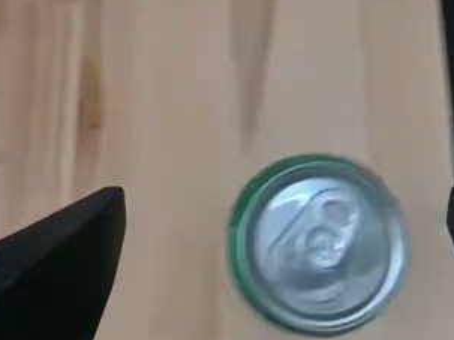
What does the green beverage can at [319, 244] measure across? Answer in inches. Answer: 2.3 in or so.
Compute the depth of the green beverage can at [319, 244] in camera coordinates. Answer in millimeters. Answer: 162 mm, roughly.
